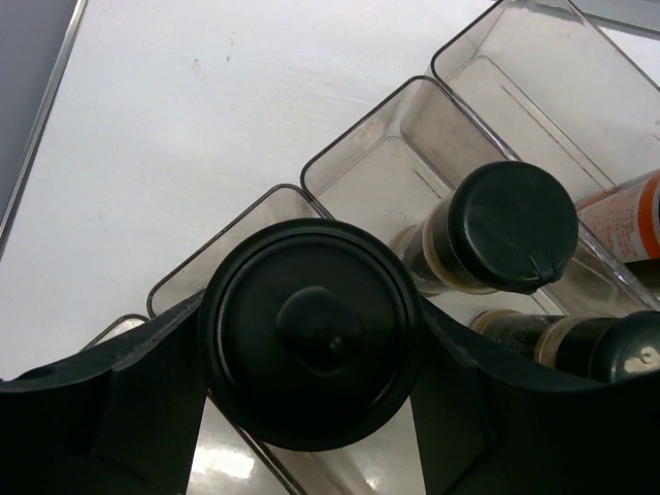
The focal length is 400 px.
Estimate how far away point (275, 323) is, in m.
0.096
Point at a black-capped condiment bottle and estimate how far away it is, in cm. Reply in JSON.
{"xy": [309, 335], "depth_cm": 8.4}
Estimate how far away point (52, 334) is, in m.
0.210
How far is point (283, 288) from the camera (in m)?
0.100
